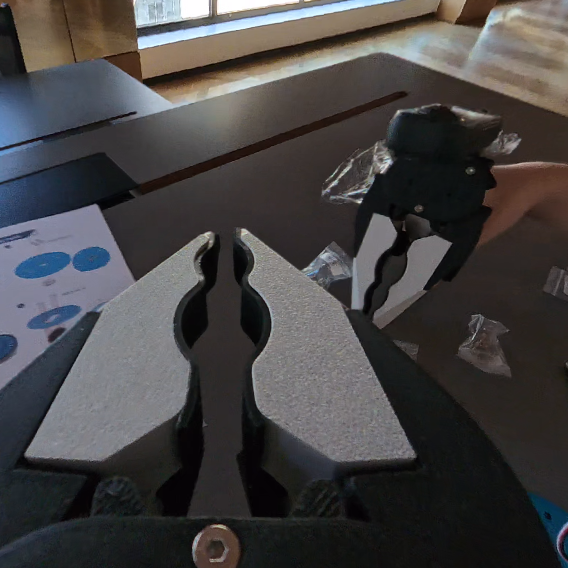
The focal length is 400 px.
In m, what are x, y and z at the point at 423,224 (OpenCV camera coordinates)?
(0.112, -0.050, 0.356)

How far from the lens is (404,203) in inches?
13.10

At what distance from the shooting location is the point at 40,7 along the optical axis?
218.3cm

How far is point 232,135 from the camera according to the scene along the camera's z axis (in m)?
0.577

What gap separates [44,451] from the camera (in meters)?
0.062

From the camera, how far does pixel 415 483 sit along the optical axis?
66 millimetres

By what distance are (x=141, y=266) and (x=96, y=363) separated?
1.046ft

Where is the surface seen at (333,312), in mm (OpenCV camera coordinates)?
(10, 7, 98)

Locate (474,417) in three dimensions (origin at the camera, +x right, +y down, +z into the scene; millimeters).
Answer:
(137, 98, 327)

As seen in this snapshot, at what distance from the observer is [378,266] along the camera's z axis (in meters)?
0.352

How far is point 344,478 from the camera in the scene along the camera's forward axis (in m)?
0.066

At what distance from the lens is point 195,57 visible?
349.4cm

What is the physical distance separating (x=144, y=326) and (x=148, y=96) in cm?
171.0

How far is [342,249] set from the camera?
1.433 feet
